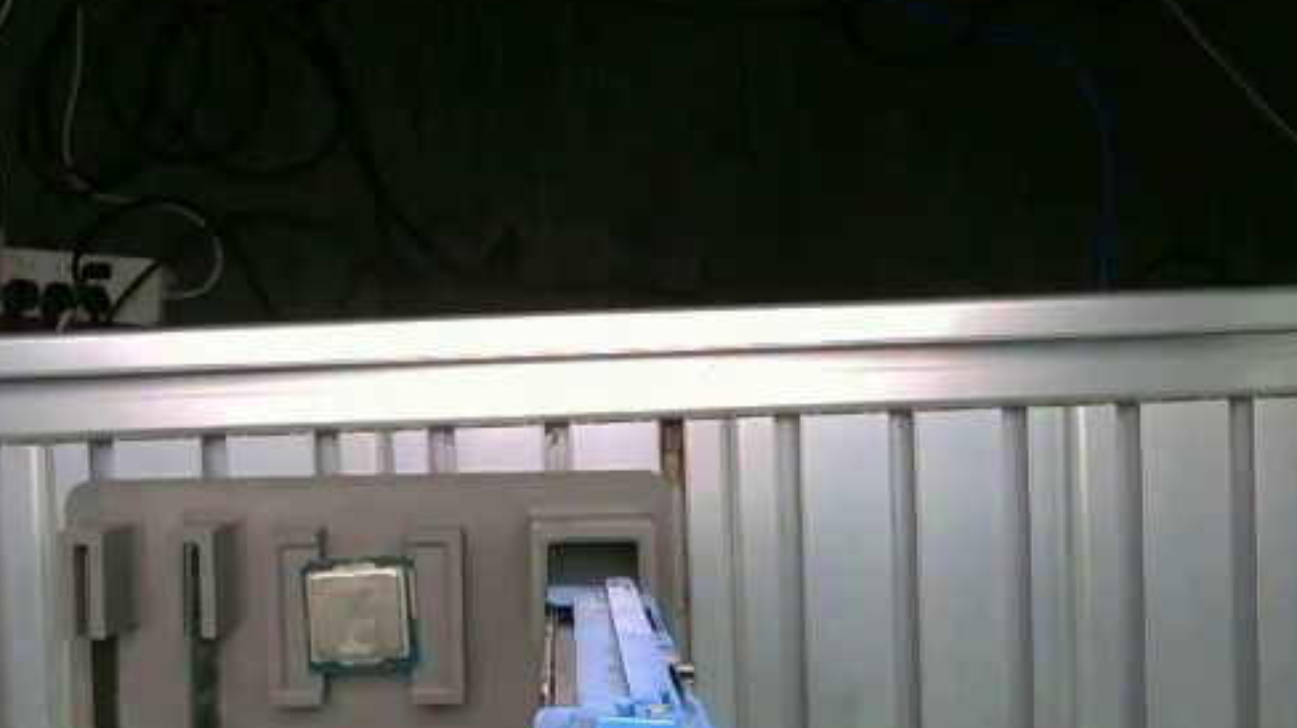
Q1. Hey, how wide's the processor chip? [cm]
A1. 3.5 cm

